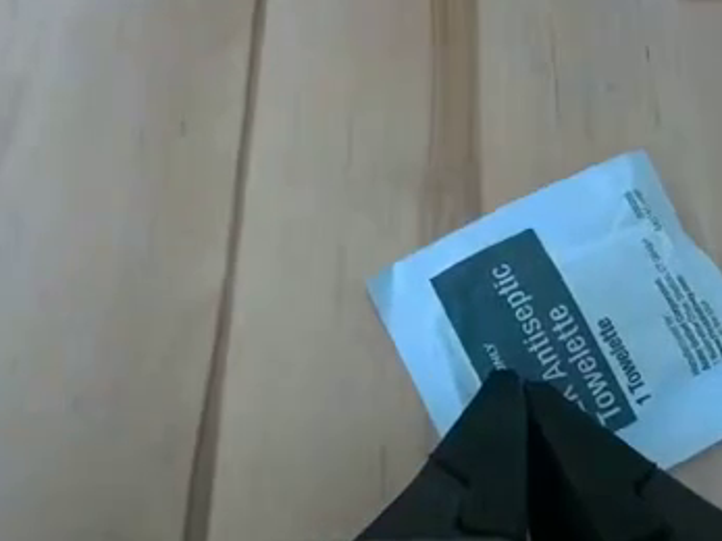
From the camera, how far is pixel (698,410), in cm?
Roughly 11.0 cm.

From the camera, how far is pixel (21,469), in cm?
Roughly 11.9 cm.

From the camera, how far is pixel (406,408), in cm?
Roughly 11.6 cm.

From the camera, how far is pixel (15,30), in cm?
Roughly 14.9 cm.

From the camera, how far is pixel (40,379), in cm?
Roughly 12.4 cm.

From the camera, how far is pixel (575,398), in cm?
Roughly 11.1 cm.

